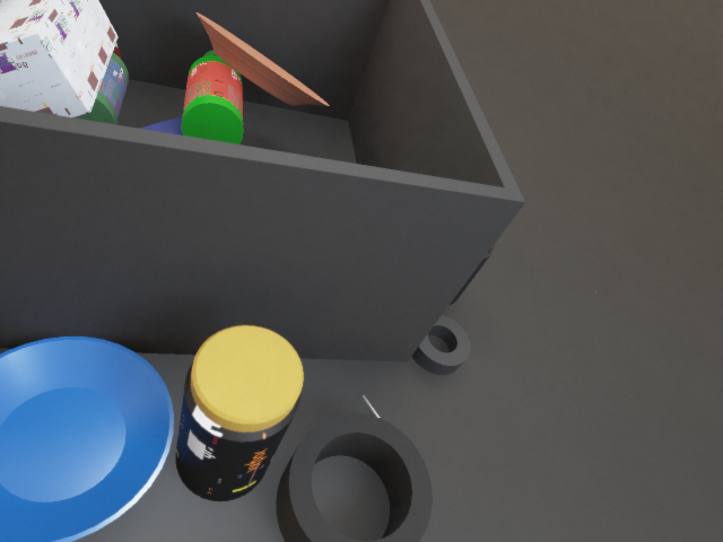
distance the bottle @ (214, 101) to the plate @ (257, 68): 5.2 centimeters
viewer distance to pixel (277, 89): 50.6 centimeters
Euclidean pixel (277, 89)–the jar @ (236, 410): 33.4 centimeters
